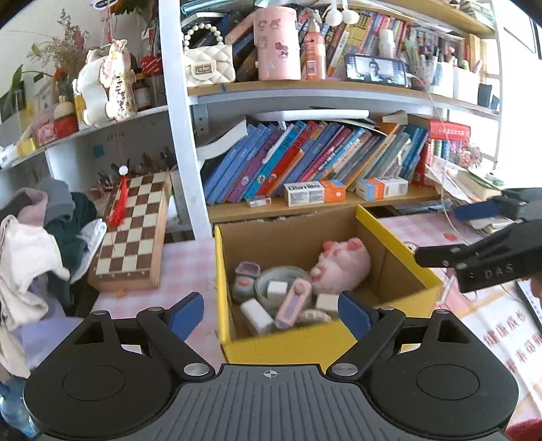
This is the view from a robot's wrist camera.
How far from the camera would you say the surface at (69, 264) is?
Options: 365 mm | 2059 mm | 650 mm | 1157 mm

365 mm

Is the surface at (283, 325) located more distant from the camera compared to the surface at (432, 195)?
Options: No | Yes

No

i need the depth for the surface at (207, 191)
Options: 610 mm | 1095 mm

610 mm

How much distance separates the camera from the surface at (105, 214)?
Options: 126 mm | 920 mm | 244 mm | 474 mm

474 mm

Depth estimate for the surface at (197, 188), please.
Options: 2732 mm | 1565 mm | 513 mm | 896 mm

513 mm

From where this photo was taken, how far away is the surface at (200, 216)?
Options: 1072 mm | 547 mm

547 mm

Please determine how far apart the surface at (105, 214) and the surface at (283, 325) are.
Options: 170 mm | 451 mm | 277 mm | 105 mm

451 mm

